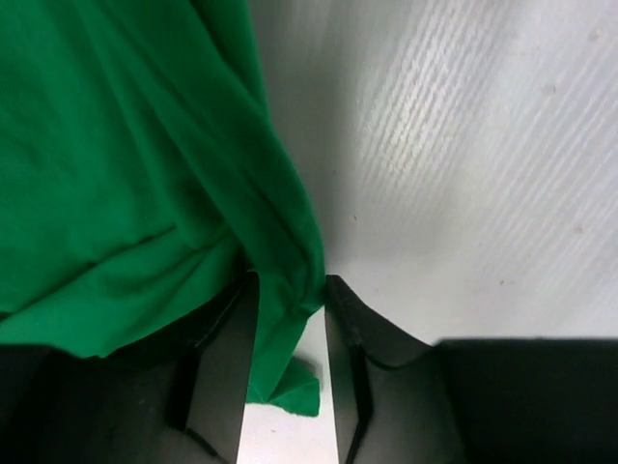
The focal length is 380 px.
- What is the distance between the camera and the spot at pixel (215,274)? Tell me briefly.
- Roughly 15.0 cm from the viewpoint.
- What is the distance between the camera and the spot at pixel (193,170)? Tell me briefly.
- Roughly 13.1 cm from the viewpoint.
- What is the distance between the camera and the spot at pixel (201,60)? Tell me briefly.
- Roughly 11.2 cm from the viewpoint.
